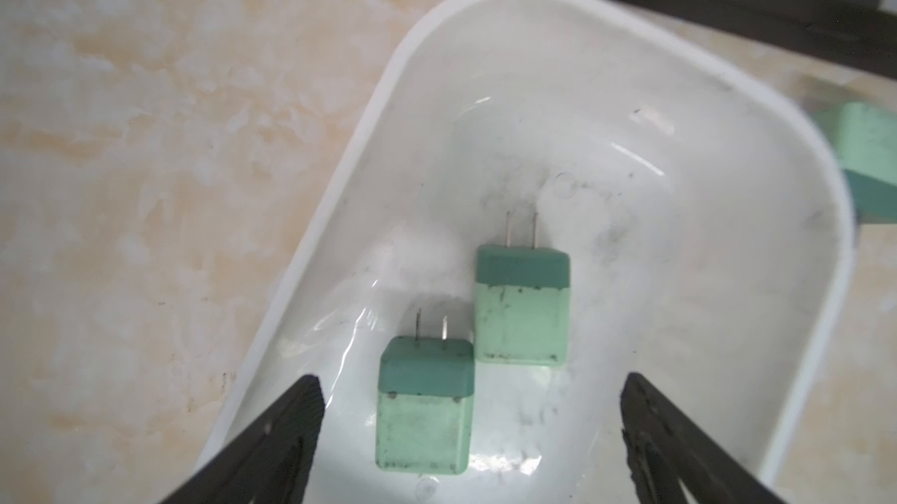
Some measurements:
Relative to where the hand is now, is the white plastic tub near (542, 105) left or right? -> right
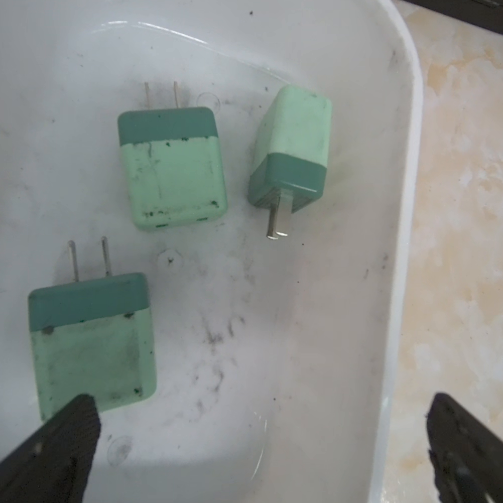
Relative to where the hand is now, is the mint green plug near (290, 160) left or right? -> right
